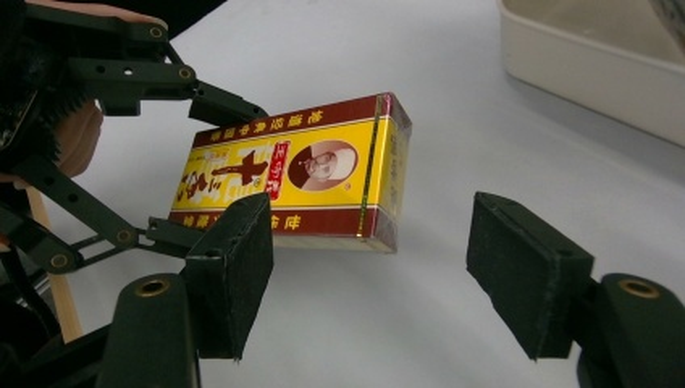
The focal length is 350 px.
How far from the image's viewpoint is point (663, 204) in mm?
166

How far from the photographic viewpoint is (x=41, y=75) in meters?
0.134

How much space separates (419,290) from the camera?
17.7 cm

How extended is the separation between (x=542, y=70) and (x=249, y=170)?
0.173 m

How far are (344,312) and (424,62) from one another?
19.2 cm

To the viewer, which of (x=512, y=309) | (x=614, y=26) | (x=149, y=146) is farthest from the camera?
(x=149, y=146)

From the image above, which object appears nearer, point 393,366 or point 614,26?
point 393,366

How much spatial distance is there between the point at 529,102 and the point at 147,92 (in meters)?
0.215

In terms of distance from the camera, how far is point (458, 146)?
0.217m

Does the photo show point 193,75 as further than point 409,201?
No

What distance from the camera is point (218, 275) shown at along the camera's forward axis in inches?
2.60

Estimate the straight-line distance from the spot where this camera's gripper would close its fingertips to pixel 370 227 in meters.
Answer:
0.008

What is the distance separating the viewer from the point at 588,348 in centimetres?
6.0

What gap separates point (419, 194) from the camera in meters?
0.206

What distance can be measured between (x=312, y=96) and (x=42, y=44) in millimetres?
171

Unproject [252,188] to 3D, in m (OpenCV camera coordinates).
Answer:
(-0.039, -0.002, 0.155)

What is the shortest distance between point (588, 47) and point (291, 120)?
0.146 metres

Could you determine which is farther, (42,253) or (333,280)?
(333,280)

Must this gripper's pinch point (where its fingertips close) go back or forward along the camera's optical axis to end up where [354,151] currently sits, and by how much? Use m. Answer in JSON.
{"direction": "forward", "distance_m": 0.021}

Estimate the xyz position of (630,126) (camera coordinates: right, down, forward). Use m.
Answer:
(0.158, -0.036, 0.190)

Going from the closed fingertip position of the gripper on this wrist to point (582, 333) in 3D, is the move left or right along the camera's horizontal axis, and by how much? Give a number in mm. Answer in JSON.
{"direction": "right", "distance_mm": 34}

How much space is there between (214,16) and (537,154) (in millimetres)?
384

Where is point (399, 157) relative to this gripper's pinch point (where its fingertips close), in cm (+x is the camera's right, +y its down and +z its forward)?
(1.4, -2.1, 2.7)

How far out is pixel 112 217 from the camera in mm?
138

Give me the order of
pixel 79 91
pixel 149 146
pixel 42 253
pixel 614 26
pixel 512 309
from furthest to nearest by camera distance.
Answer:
1. pixel 149 146
2. pixel 614 26
3. pixel 79 91
4. pixel 42 253
5. pixel 512 309

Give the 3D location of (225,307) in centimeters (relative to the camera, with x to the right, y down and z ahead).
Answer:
(-2.3, 2.2, 6.8)

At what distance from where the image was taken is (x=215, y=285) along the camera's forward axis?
0.218ft
